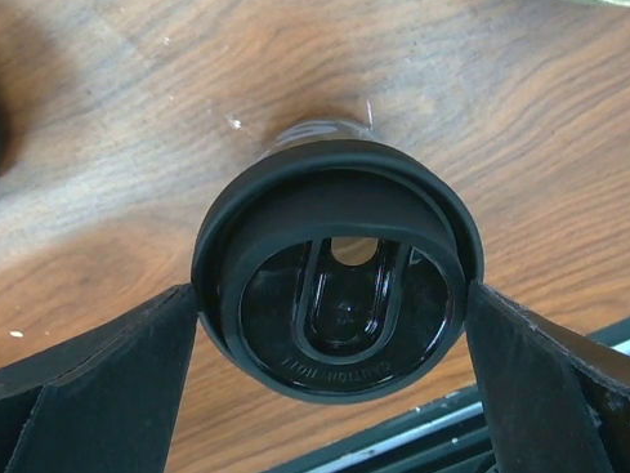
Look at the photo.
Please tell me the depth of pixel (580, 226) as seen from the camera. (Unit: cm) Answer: 26.2 cm
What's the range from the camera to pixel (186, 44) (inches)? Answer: 8.3 in
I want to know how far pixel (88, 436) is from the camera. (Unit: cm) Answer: 8.5 cm
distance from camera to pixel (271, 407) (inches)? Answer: 12.1 in
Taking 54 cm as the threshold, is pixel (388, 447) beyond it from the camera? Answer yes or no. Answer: No
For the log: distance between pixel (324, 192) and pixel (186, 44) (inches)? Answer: 4.5 in
